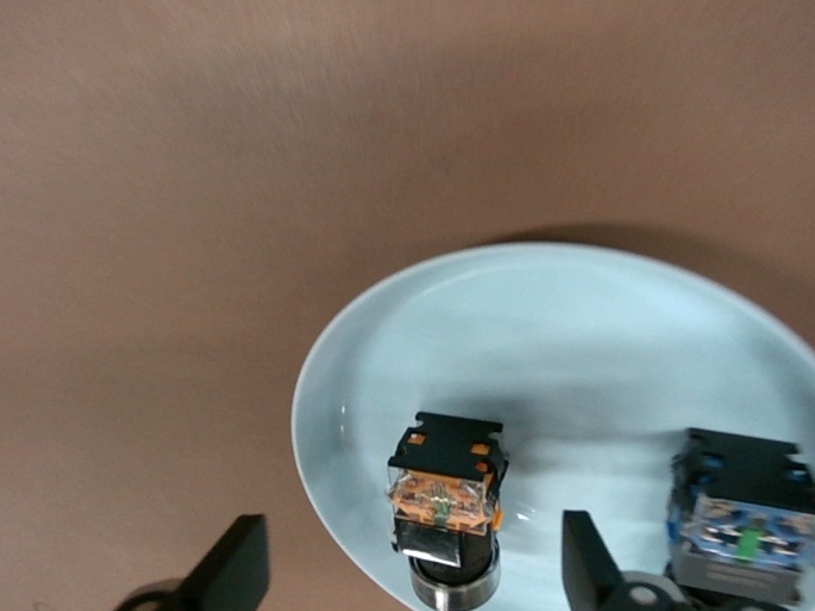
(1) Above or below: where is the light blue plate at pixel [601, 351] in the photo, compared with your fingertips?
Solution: The light blue plate at pixel [601, 351] appears above the fingertips in the photo.
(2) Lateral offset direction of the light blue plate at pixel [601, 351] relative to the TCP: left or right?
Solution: The answer is right.
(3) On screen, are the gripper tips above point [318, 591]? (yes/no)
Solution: Yes.
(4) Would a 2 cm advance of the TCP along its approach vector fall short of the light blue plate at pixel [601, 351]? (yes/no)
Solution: no
